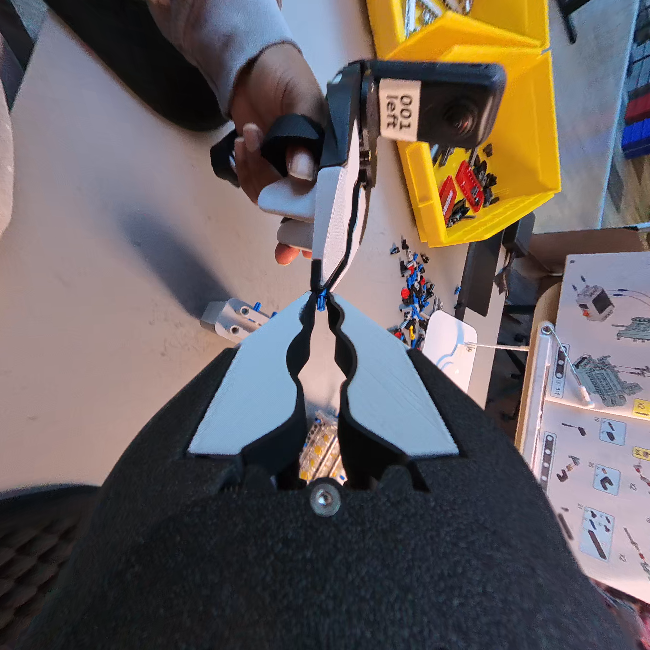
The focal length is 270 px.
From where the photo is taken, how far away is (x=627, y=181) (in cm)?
371.5

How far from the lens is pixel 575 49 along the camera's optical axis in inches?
95.72

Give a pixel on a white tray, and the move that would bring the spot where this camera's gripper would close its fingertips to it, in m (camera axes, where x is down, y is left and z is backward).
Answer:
[450,348], offset (0.058, -0.231, -0.350)

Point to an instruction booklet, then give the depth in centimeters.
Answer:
(598,404), 30.6 centimeters

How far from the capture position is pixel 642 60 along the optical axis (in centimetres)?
336.8

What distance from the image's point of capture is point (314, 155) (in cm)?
15.8

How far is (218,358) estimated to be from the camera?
0.092 meters

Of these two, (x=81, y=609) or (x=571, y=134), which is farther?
(x=571, y=134)

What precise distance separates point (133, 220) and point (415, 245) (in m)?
0.371

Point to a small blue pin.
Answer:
(320, 303)

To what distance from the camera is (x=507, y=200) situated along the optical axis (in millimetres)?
538

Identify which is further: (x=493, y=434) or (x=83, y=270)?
(x=83, y=270)

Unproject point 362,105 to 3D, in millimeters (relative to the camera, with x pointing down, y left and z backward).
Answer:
(-135, -23, -167)

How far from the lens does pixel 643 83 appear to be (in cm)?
335.9

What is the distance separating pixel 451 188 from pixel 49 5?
48.1 cm

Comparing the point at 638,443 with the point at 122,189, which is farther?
the point at 638,443

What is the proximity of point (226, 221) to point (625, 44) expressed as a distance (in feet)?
19.036

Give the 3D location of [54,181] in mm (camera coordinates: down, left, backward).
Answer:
(-108, 204, -206)

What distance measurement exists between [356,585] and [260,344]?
0.232 ft

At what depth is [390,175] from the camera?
1.302 ft
